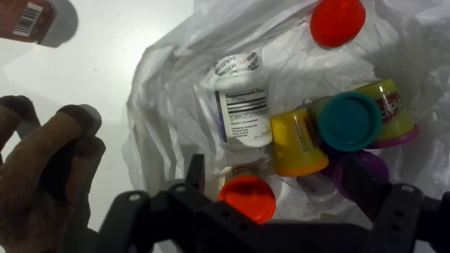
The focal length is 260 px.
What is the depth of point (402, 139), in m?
0.22
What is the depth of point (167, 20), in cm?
24.8
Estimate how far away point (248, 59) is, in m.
0.22
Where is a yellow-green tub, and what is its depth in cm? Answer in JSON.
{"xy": [393, 108], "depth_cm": 22.5}
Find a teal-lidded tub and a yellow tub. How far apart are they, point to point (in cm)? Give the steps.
Teal-lidded tub: pixel (352, 121), depth ≈ 21.6 cm
Yellow tub: pixel (297, 144), depth ≈ 22.9 cm
Gap in the image plane ≈ 4.7 cm
Depth gap = 22.9 − 21.6 = 1.3 cm
Straight-line distance = √(gap in the image plane² + depth gap²) = √(4.7² + 1.3²) = 4.9 cm
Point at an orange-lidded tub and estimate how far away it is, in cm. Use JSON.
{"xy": [249, 198], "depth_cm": 22.4}
